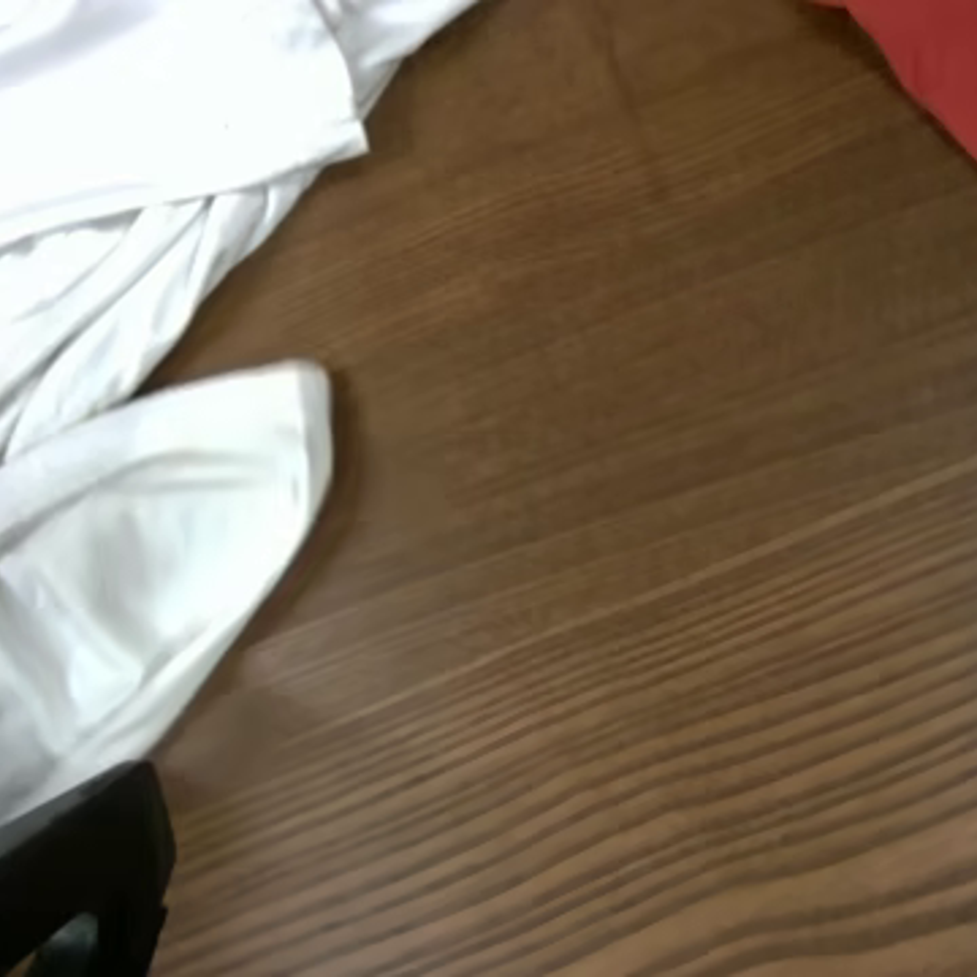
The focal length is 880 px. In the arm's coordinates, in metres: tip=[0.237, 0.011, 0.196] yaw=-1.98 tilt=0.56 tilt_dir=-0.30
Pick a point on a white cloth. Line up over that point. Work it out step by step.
White cloth: at (31, 161)
Where the gripper would land: (654, 665)
Offset right in the picture: about -0.246 m
Offset up in the picture: about 0.192 m
Picture right, in the arm's axes = (cos(yaw), sin(yaw)) = (cos(-1.98), sin(-1.98)) = (-0.398, -0.917)
Picture up, in the arm's axes = (-sin(yaw), cos(yaw)) = (0.917, -0.398)
Move = offset right * picture right + offset up * picture up = -0.246 * (-0.398, -0.917) + 0.192 * (0.917, -0.398) = (0.274, 0.149) m
New position = tip + move = (0.237, 0.011) + (0.274, 0.149) = (0.511, 0.160) m
Length of the move = sqrt(0.274^2 + 0.149^2) = 0.312 m
Lined up already (within 0.02 m)? 0.312 >= 0.02, so no
